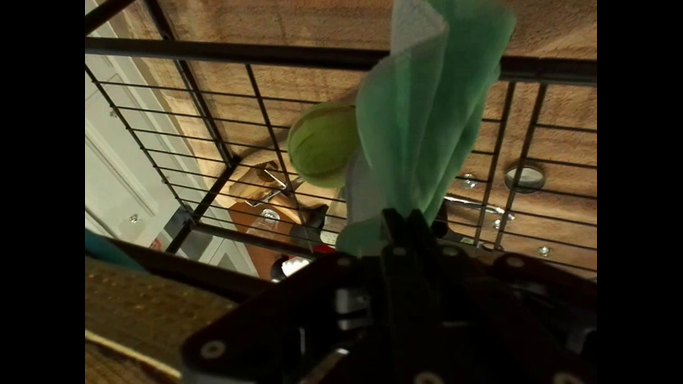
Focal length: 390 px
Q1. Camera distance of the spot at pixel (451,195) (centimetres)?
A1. Approx. 52.8cm

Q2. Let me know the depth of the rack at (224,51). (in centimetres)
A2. Approx. 28.0cm

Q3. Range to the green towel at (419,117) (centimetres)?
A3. Approx. 15.5cm

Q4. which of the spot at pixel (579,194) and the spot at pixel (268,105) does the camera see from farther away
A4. The spot at pixel (268,105)

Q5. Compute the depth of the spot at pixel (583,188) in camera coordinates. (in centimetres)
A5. Approx. 44.5cm

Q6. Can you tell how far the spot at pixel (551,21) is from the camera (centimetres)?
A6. Approx. 32.4cm

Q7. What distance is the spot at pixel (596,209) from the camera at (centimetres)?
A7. Approx. 46.1cm

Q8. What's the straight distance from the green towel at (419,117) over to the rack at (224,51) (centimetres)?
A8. Approx. 18.4cm

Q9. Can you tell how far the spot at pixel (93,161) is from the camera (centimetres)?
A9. Approx. 171.5cm

